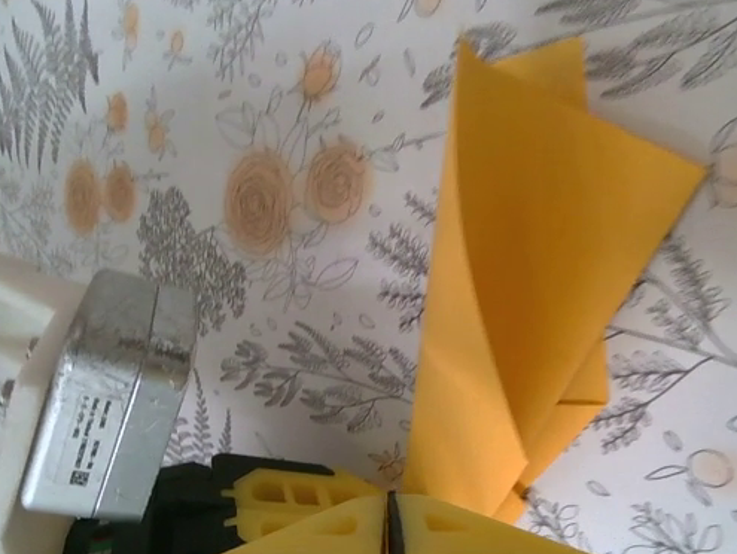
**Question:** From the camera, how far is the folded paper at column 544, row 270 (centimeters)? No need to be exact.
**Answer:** 15

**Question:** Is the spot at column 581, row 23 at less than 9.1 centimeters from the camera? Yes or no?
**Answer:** No

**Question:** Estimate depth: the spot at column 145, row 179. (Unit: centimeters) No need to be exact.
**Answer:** 28

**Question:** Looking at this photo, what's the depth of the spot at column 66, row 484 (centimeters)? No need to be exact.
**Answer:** 12

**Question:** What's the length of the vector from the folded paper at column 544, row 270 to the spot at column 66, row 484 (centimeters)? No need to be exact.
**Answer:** 12

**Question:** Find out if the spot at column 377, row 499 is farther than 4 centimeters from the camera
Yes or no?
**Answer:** Yes

